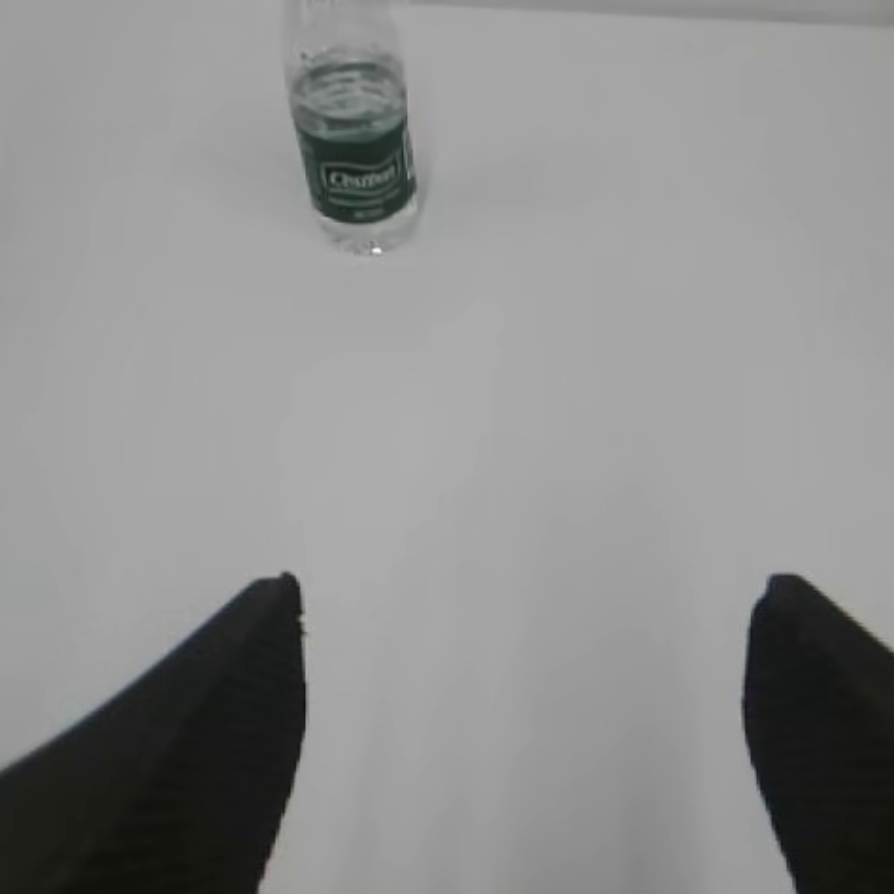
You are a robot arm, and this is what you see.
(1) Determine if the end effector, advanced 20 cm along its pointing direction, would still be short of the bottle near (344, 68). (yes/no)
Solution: Yes
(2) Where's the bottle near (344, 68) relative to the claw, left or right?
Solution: Left
